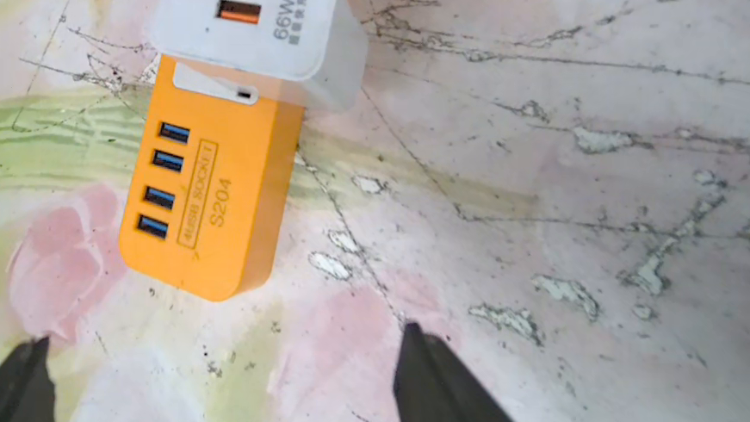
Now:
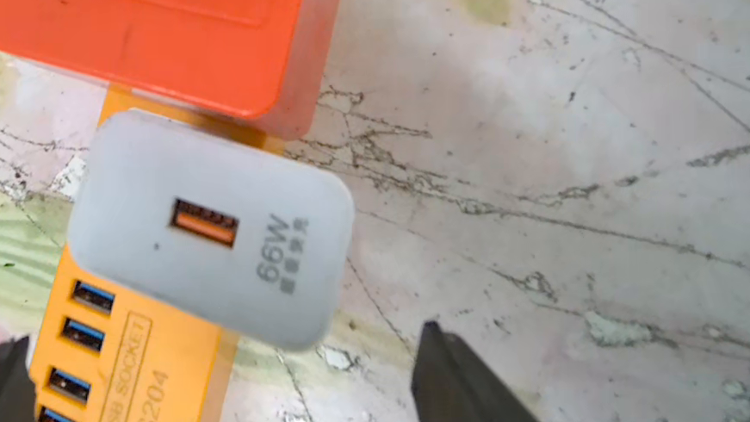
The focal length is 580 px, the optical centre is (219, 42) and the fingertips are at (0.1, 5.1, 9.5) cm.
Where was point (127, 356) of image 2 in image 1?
[201, 171]
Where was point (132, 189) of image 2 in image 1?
out of view
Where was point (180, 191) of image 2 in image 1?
out of view
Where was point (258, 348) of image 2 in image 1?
[305, 181]
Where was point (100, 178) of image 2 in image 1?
out of view
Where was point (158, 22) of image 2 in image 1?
out of view
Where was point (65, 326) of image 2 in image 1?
[155, 156]
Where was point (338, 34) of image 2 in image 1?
out of view
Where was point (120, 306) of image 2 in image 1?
[193, 136]
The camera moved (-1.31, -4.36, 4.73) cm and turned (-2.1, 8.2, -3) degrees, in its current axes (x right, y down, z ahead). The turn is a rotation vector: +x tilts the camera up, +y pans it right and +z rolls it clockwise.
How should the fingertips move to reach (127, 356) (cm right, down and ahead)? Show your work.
Same point in image 1: (201, 171)
Lens distortion: small
Without the rotation = (201, 171) rotated by (2.1, -8.2, 3) degrees = (111, 147)
Parallax in y = 147 - 356 = -209 px
Pixels from centre = 147 - 42 = 105 px
Depth = (focal length * move down - pixels from centre * move ahead) / parallax = (580 * (-4.36) - 105 * 4.73) / (-209) = (-2528.8 - 496.65) / (-209) = -3025.45 / (-209) = 14.5 cm
Right of the camera: about -2.3 cm
Down from the camera: about 7.3 cm
From the fingertips = (right, down, depth) - fingertips = (-2.3, 7.3, 14.5) - (0.1, 5.1, 9.5) = (-2.4, 2.2, 5.0) cm
Between the fingers? no
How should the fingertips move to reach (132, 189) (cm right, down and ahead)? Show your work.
Same point in image 1: out of view, so can't triangulate
Depth: about 12.2 cm
Right of the camera: about -1.8 cm
Down from the camera: about 2.9 cm
From the fingertips = (right, down, depth) - fingertips = (-1.8, 2.9, 12.2) - (0.1, 5.1, 9.5) = (-1.9, -2.2, 2.7) cm
Between the fingers? no
